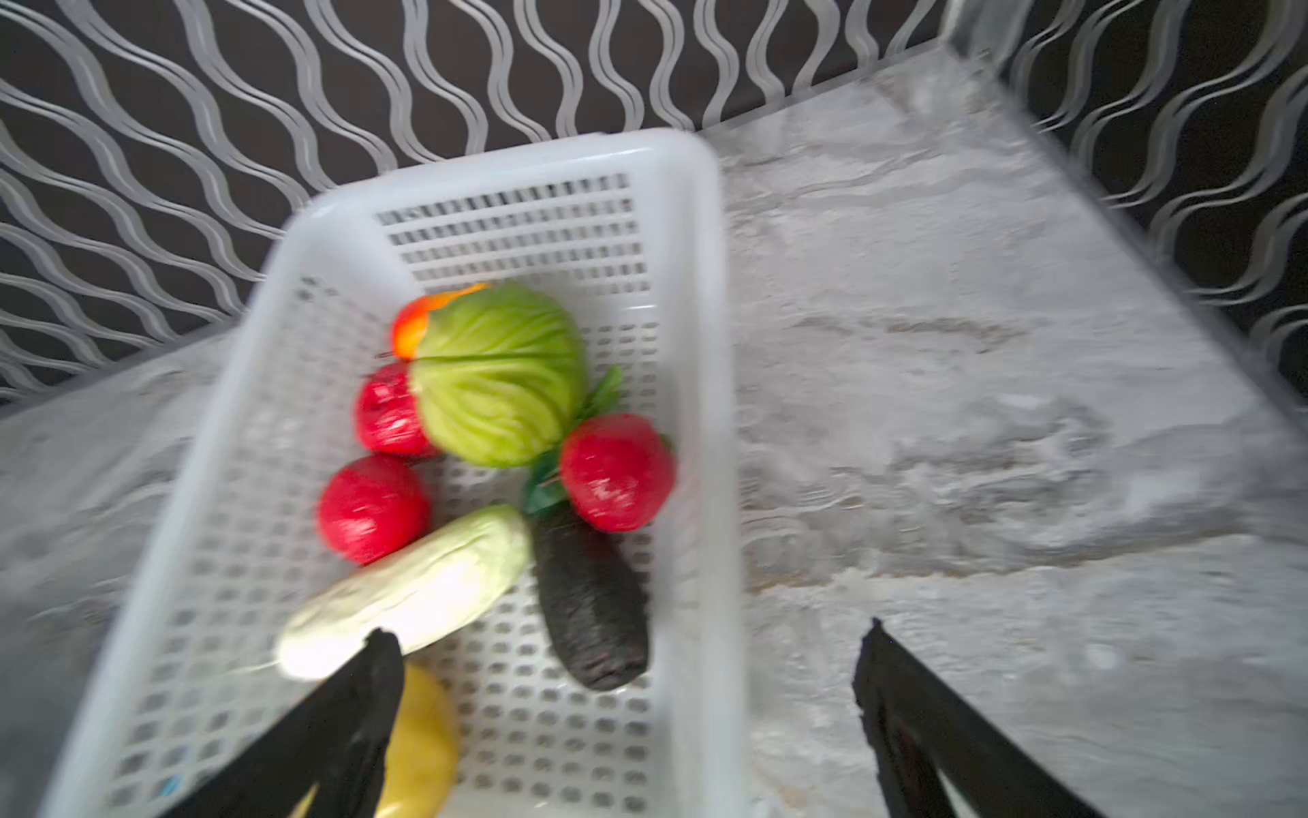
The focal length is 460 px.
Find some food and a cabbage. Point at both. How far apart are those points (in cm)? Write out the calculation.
Food: pixel (433, 586), depth: about 22.8 cm
Cabbage: pixel (497, 370), depth: about 23.2 cm
Gap across the image: about 10.6 cm
Depth gap = 23.2 - 22.8 = 0.4 cm
Distance = sqrt(gap across the image^2 + depth gap^2) = sqrt(10.6^2 + 0.4^2) = 10.6 cm
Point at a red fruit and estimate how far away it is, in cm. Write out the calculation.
Pixel: (615, 461)
Opposite edges: (584, 423), (649, 520)
Size in the image = sqrt((649 - 584)^2 + (520 - 423)^2) = 117 px
Real size: about 5.6 cm
Distance from the camera = focal length * real size / size in the image = 460 * 5.6 / 117 = 22.0 cm
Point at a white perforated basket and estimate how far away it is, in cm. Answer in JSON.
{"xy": [593, 217], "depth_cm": 27.8}
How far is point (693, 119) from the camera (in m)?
0.406
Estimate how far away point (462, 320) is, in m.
0.239
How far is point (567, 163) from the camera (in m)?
0.256
